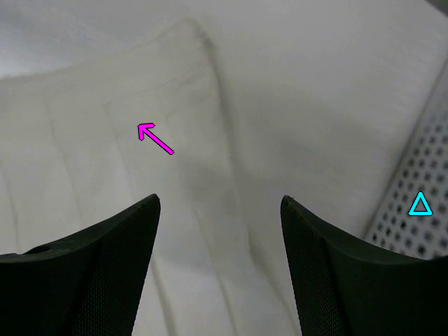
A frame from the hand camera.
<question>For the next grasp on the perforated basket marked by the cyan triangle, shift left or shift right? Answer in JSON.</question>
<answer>{"estimate": "right"}</answer>
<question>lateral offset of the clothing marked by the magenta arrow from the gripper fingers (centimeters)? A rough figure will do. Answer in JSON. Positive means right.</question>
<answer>{"right_cm": -6}</answer>
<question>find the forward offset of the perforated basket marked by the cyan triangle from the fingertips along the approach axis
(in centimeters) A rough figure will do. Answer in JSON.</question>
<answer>{"estimate_cm": 3}</answer>
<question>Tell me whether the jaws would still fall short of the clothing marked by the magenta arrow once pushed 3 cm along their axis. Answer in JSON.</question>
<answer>{"estimate": true}</answer>
